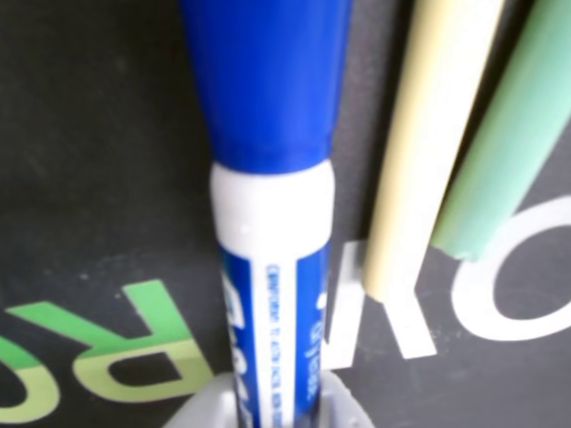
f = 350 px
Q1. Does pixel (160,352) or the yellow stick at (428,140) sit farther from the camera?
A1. pixel (160,352)

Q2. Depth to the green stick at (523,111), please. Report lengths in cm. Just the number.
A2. 4.5

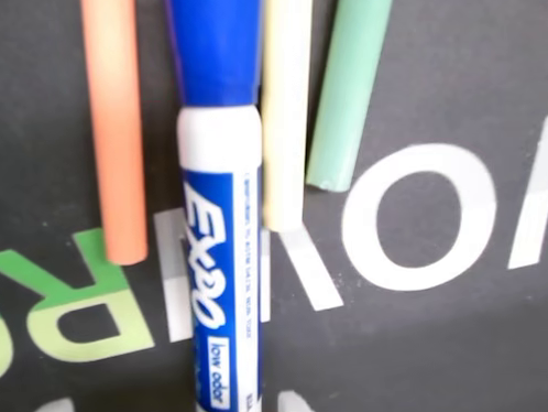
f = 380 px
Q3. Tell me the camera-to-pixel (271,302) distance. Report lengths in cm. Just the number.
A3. 10.5

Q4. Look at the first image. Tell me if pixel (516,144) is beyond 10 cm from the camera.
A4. No

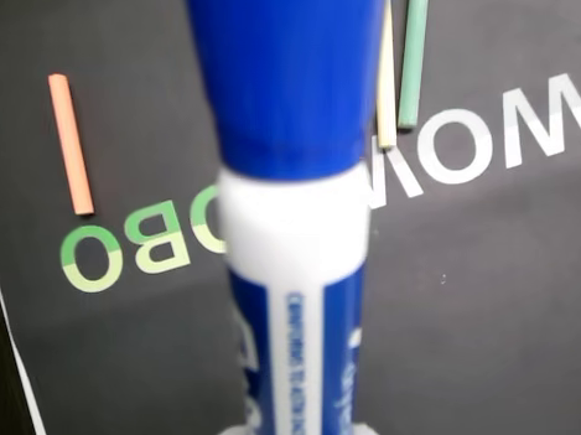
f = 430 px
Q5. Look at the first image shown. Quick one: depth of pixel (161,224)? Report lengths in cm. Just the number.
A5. 6.3

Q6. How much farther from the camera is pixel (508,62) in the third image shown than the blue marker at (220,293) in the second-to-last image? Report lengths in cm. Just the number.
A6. 14.4

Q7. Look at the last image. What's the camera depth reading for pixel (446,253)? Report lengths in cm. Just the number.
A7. 23.0

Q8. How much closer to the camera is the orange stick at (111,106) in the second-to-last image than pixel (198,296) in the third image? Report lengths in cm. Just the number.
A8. 17.6

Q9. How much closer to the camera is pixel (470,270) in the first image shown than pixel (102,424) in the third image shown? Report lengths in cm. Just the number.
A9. 19.1

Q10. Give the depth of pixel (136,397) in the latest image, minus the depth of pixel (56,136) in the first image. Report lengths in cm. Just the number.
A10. 20.4

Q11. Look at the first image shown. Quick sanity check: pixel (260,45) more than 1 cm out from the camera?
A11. Yes

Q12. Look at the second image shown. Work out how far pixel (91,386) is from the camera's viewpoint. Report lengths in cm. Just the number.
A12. 11.1

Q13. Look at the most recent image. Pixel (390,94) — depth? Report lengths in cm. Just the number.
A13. 22.8

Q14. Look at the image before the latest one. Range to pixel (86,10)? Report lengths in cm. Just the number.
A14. 7.1

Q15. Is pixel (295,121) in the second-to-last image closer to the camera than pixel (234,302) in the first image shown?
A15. No

